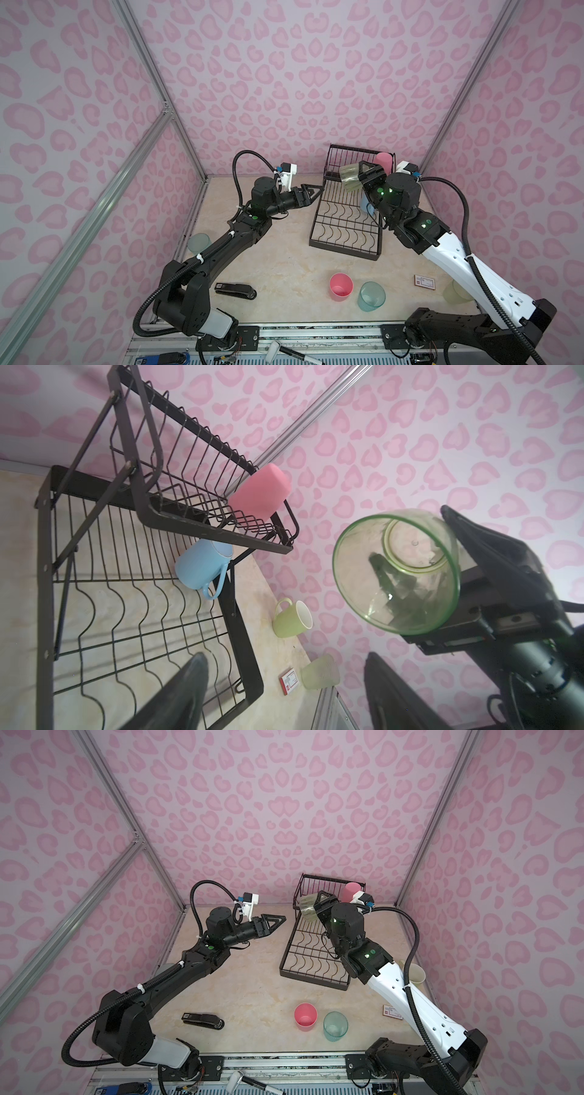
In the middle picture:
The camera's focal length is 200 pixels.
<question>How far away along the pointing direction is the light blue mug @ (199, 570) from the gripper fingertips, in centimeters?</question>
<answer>about 28.0 centimeters</answer>
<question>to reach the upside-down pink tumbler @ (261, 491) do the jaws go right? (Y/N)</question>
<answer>N</answer>
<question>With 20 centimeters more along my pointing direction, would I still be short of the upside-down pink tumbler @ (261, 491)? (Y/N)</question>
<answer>Y</answer>
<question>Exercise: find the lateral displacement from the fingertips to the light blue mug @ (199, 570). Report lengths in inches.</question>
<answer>6.7 inches to the left</answer>
